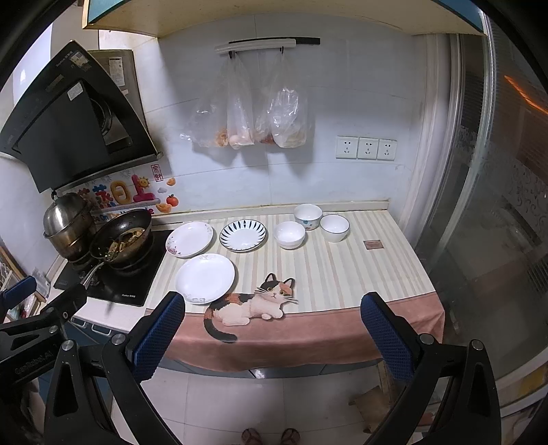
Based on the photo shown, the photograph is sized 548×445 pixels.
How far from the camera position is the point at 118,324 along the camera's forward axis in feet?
1.824

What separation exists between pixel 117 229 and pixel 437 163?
141.3 centimetres

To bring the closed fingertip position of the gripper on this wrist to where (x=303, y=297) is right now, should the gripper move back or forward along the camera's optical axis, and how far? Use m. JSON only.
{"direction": "forward", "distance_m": 0.510}

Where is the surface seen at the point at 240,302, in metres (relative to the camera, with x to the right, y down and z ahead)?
(-0.108, 0.221, 0.640)

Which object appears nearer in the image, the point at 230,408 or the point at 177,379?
the point at 230,408

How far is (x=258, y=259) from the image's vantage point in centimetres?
77.2

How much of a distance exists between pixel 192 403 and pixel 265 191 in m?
1.319

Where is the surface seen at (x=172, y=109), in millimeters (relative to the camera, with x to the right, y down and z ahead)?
(-388, -466, 645)

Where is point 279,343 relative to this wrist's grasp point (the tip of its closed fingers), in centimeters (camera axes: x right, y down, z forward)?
(1.2, 27.3, 40.8)

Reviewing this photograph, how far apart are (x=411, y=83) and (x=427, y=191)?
45.7 cm

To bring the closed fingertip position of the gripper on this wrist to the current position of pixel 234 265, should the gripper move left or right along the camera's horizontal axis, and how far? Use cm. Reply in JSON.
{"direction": "left", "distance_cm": 14.5}

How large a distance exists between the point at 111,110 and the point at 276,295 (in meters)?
0.855

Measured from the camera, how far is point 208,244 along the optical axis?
2.725ft

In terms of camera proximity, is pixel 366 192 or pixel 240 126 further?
pixel 366 192

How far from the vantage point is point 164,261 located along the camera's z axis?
78.9cm

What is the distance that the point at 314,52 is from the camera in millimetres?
525

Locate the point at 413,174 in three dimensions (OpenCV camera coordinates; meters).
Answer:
(0.587, -0.243, 0.741)

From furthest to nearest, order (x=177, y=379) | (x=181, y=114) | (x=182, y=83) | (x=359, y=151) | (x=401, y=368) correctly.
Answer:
(x=177, y=379), (x=359, y=151), (x=181, y=114), (x=182, y=83), (x=401, y=368)

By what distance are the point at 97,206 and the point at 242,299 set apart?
102.1 cm

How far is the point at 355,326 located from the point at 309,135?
2.219 ft

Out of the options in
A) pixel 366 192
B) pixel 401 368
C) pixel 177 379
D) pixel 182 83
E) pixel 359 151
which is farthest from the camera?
pixel 177 379

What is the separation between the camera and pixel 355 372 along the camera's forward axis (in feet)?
3.436

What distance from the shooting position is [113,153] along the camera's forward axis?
2.101 feet

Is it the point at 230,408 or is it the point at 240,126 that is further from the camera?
the point at 230,408

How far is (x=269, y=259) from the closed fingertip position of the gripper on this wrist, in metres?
0.644

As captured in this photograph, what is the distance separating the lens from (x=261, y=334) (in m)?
0.555
